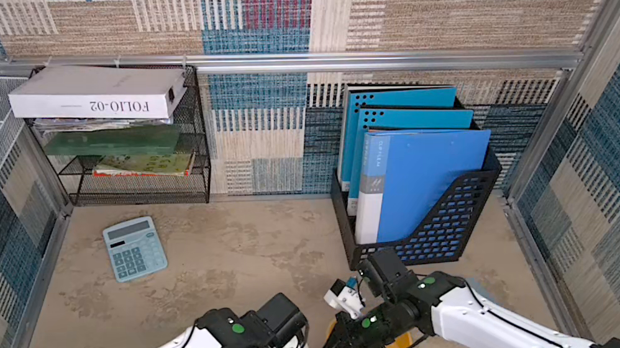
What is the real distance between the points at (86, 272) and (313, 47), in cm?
71.0
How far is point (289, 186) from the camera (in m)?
1.253
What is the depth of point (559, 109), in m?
1.042
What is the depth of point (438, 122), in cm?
97.8
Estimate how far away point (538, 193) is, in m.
1.168
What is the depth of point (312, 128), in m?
1.120
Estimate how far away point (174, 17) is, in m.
0.897
